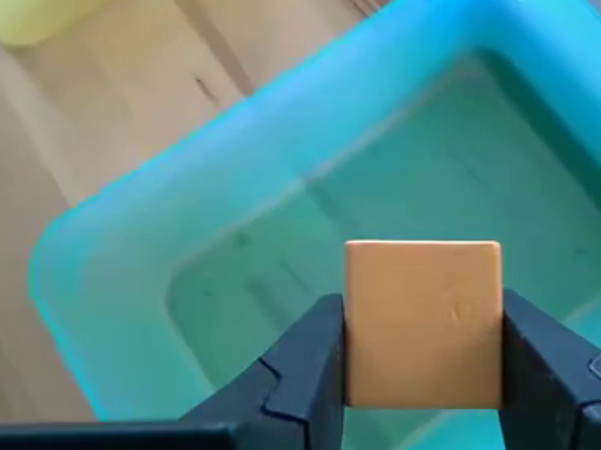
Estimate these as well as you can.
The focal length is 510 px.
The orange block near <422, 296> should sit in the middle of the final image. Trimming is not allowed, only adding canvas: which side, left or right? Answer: right
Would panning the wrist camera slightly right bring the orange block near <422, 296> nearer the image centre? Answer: yes
